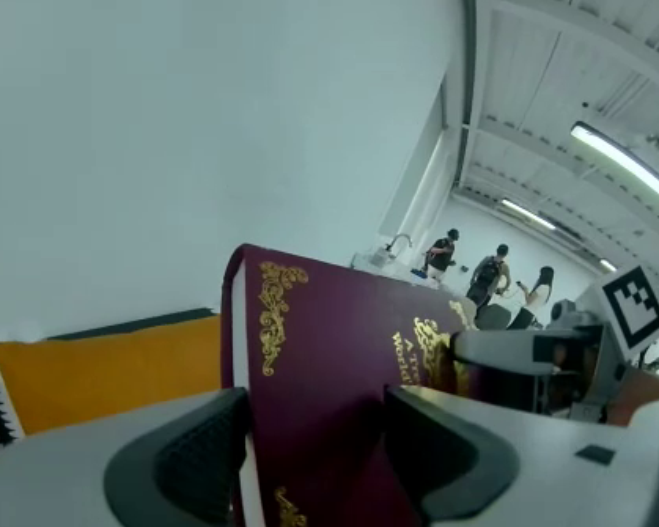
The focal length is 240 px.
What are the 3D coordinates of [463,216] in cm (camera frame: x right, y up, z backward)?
(310.1, 110.5, -511.3)

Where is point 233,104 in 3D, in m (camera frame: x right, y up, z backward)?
(-0.187, 0.320, -0.403)

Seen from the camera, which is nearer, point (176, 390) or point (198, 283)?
point (176, 390)

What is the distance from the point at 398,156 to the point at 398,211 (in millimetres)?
1381

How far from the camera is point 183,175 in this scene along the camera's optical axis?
1.284 feet

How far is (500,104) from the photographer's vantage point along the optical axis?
6.765 ft

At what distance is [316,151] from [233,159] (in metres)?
0.30

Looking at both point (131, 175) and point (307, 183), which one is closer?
point (131, 175)

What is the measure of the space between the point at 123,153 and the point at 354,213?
95.9 cm

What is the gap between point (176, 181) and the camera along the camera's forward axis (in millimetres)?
386

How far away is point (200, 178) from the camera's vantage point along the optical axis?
1.393ft

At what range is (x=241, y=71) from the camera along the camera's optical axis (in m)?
0.38

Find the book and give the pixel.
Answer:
[342,343]

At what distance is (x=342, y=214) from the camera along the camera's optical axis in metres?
1.03

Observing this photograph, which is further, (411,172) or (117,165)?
(411,172)

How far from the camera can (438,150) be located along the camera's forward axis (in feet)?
9.00

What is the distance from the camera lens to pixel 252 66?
386 millimetres

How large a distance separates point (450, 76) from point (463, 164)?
99.04 inches
